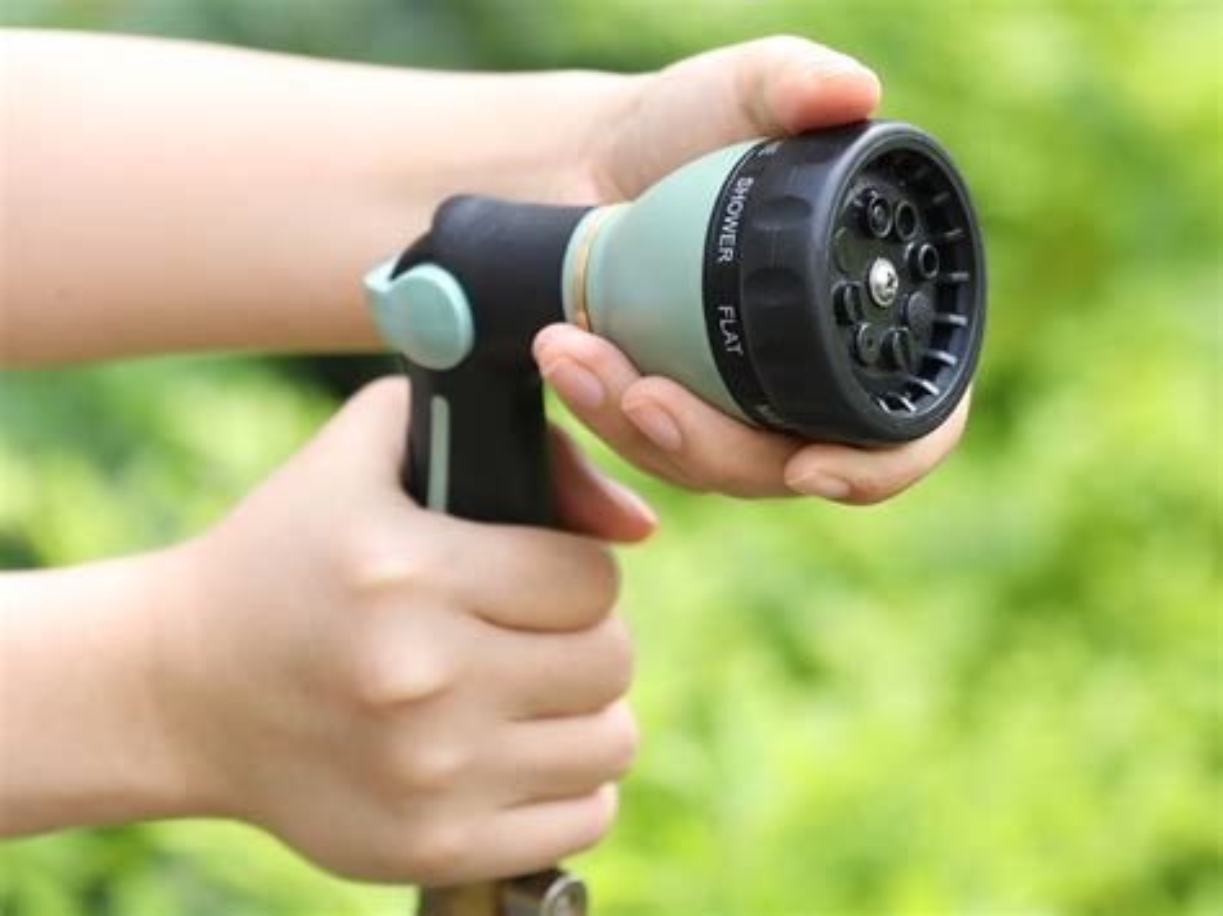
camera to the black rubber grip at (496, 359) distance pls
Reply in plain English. Close to 25.2 inches.
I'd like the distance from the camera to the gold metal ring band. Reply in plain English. Depth: 24.0 inches.
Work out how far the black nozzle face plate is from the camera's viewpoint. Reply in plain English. About 22.2 inches from the camera.
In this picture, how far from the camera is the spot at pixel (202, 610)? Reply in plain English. The depth is 26.9 inches.
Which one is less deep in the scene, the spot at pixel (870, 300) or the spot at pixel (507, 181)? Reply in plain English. The spot at pixel (870, 300), I think.
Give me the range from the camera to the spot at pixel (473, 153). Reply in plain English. Its depth is about 29.9 inches.
